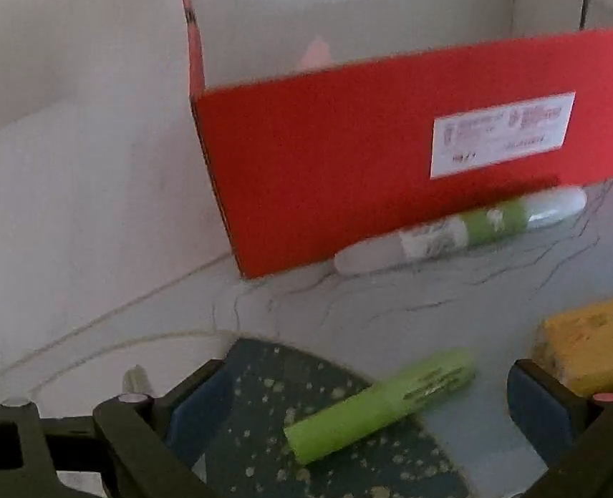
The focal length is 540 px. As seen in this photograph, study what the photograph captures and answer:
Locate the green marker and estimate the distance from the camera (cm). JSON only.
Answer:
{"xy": [381, 415], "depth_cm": 19.2}

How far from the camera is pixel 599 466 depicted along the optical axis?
6.7 centimetres

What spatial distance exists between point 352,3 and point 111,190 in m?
0.221

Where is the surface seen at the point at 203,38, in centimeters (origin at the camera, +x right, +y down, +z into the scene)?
(-7.8, -15.1, 36.3)

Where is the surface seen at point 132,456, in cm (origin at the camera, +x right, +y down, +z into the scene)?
(-2.9, 3.4, 7.9)

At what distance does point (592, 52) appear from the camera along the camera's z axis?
21.0 cm

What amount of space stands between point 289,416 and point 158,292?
10.1 centimetres

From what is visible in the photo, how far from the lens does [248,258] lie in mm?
253

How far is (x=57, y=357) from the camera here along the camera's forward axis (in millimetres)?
246

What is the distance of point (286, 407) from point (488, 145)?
14.9 centimetres

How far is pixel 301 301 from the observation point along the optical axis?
25.2 cm

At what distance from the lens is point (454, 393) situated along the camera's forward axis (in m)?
0.205

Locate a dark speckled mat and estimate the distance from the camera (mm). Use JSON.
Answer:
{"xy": [377, 479], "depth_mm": 184}

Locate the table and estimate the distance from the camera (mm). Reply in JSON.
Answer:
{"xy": [19, 222], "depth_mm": 333}

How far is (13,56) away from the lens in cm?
91.6

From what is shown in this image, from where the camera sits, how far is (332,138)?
8.43 inches

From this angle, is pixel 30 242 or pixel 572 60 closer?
pixel 572 60

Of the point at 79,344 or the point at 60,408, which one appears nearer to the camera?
the point at 60,408

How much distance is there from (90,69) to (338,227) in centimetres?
98.0

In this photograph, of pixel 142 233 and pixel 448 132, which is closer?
pixel 448 132
